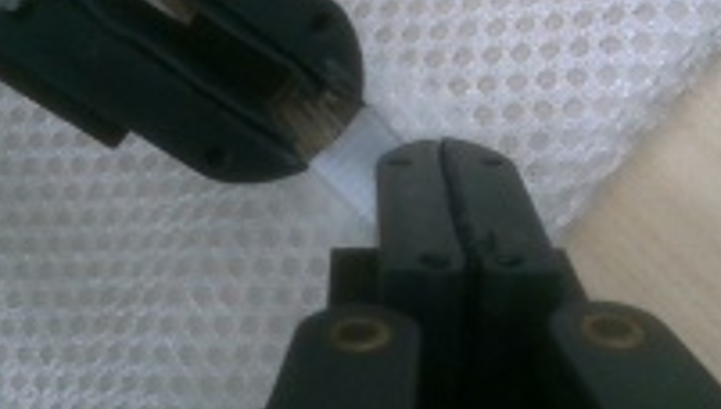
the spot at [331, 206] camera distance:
11.0 centimeters
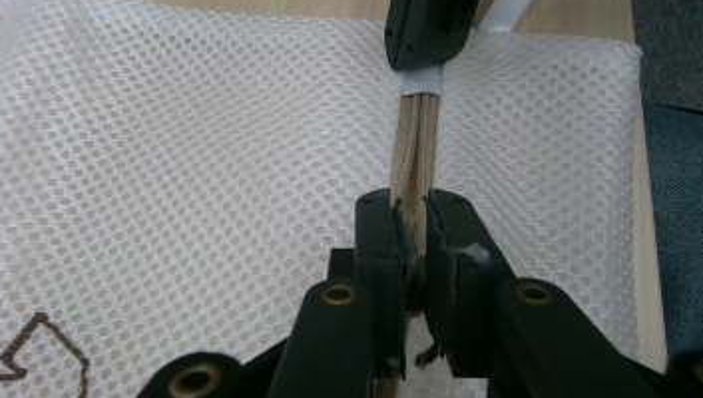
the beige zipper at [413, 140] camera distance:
13.8 centimeters
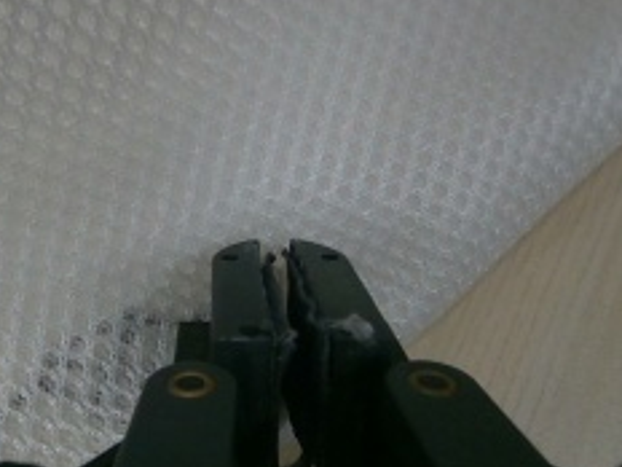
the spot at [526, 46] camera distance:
11.7 centimeters
